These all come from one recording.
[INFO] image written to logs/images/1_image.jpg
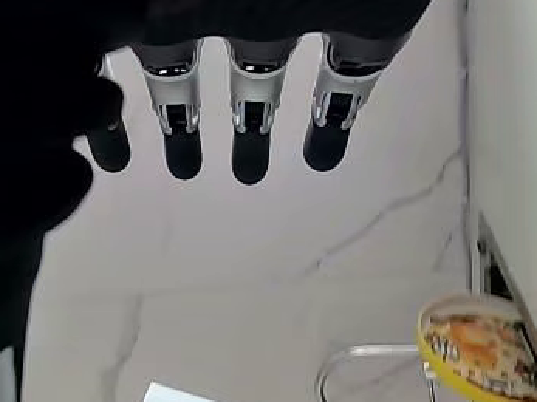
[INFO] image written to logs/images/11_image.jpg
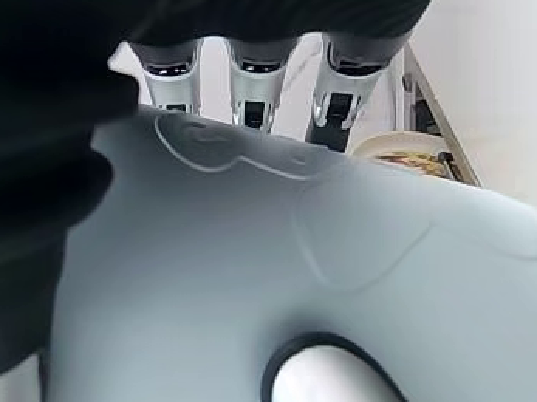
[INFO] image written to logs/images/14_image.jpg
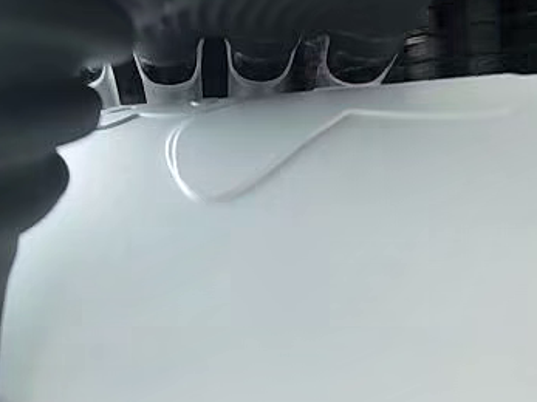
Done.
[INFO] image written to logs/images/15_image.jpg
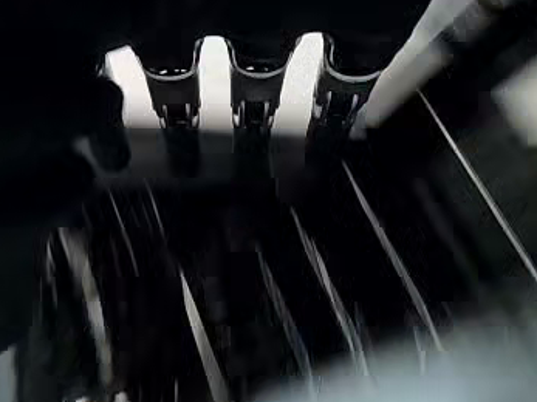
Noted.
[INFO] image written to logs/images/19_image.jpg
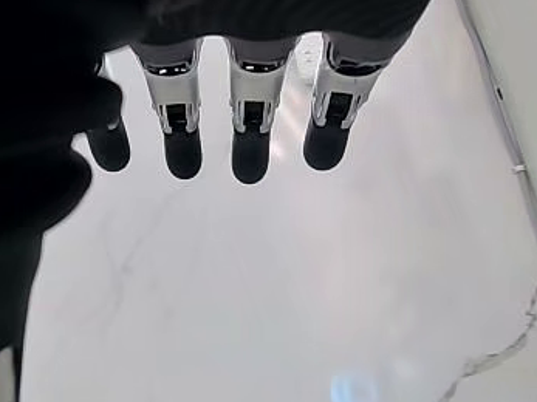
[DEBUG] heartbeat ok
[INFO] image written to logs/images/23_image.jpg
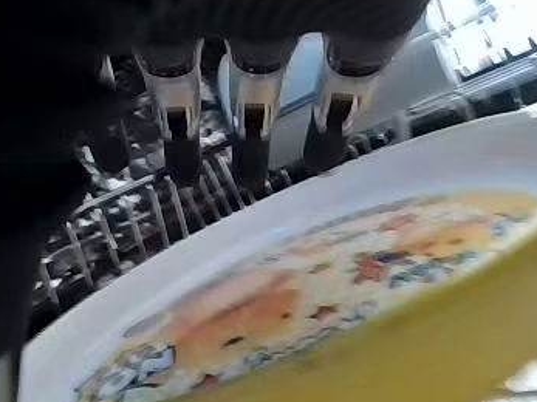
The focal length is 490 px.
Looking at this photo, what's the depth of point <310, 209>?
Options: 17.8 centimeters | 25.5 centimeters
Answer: 25.5 centimeters
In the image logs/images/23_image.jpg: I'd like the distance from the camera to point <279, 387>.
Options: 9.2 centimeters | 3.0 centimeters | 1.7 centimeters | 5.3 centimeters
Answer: 9.2 centimeters
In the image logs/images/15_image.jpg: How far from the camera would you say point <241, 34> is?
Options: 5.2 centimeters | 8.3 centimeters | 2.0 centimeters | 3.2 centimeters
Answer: 8.3 centimeters
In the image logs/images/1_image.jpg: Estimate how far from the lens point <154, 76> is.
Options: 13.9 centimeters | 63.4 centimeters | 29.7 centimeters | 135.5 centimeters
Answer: 13.9 centimeters
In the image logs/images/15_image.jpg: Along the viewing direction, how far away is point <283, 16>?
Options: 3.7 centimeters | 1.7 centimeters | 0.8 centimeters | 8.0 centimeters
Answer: 8.0 centimeters
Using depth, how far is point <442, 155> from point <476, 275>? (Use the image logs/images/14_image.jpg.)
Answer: 2.2 centimeters
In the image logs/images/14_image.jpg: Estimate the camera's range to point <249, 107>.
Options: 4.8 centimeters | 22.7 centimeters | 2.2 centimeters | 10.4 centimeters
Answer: 10.4 centimeters
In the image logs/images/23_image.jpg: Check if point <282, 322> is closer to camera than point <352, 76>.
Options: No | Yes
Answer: No
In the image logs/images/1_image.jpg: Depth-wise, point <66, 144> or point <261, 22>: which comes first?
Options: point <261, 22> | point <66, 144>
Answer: point <66, 144>
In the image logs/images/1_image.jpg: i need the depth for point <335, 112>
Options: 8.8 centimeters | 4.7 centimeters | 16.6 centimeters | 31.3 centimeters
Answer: 16.6 centimeters
